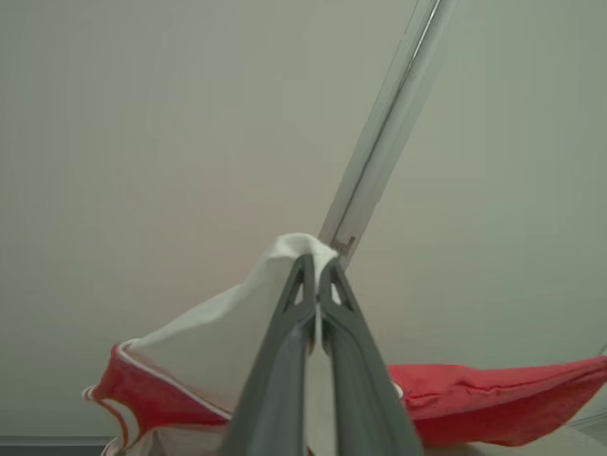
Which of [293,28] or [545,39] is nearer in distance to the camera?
[293,28]

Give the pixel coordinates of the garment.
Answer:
(487, 393)

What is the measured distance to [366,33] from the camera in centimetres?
41.1

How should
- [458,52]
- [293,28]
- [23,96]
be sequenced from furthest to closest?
[458,52]
[293,28]
[23,96]

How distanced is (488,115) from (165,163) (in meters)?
0.509

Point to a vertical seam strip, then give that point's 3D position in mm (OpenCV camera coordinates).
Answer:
[386,127], at (125, -150, 456)

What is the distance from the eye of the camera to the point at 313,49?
39.4cm

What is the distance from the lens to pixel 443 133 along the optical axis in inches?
19.20

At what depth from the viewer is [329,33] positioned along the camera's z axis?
0.394 metres

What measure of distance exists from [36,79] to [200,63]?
15.7cm

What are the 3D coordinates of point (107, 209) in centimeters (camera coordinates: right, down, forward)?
(-22.4, -2.1, 36.5)

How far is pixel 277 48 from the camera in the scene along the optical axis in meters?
0.378

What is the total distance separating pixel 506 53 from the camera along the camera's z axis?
481 millimetres

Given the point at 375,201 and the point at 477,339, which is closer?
the point at 375,201

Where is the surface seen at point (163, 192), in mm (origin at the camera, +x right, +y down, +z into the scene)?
(-167, -43, 381)

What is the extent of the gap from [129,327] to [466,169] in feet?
1.906

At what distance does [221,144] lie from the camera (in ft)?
1.277

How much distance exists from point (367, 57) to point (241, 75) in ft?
0.578

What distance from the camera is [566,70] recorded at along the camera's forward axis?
53.2 centimetres
